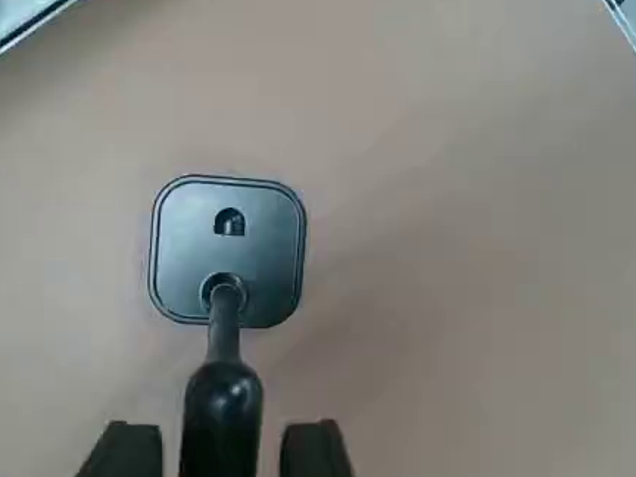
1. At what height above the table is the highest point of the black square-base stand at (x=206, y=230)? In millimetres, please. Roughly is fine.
20
